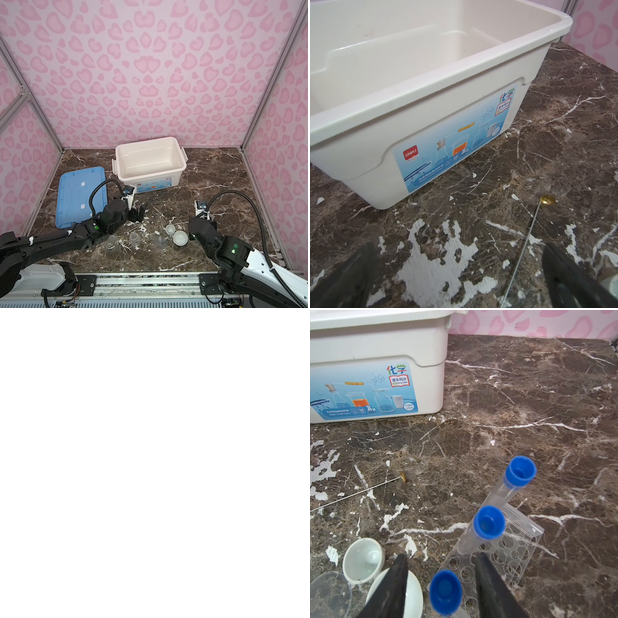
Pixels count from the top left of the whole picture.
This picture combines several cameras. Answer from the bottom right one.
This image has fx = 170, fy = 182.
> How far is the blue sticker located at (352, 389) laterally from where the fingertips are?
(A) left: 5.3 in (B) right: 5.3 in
(A) left: 5.3 in
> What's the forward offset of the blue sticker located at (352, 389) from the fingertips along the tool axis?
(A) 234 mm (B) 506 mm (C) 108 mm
(A) 234 mm
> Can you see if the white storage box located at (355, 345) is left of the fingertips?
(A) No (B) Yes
(B) Yes
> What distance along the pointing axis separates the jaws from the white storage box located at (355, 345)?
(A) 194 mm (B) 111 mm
(A) 194 mm
